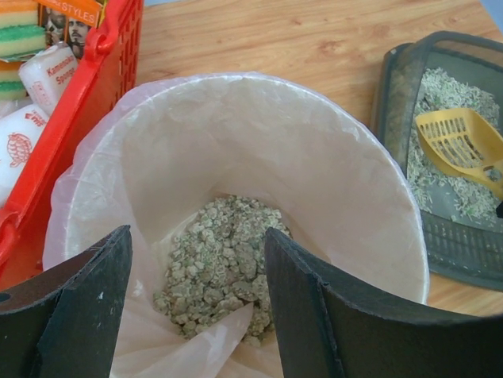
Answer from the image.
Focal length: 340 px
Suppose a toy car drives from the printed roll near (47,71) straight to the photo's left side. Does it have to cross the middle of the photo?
no
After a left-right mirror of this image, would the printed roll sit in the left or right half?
right
